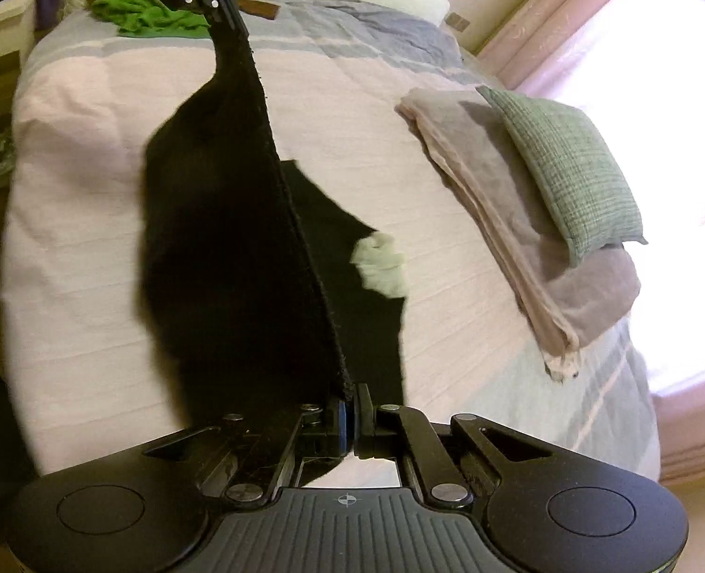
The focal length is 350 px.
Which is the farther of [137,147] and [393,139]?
[393,139]

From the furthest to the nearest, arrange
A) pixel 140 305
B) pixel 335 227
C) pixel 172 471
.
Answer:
pixel 335 227
pixel 140 305
pixel 172 471

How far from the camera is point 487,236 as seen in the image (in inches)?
27.87

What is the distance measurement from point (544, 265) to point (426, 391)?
367 millimetres

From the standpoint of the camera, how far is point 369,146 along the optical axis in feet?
2.224

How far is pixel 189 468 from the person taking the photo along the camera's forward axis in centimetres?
6.0

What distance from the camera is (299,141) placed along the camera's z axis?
0.590m

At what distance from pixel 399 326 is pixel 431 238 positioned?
21.4 cm

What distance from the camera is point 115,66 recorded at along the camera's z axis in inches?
18.57

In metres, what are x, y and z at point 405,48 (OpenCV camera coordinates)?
(0.199, -0.889, 1.079)

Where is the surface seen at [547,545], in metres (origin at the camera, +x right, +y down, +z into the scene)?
(0.031, 0.040, 0.038)

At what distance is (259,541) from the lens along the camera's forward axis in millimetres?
42

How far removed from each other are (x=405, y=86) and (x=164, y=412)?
0.973 meters

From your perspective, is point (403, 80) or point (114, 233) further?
point (403, 80)

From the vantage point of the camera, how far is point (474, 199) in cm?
71.0

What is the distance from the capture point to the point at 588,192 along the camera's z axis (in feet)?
1.939

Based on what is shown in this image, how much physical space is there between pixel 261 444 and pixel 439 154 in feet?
2.567
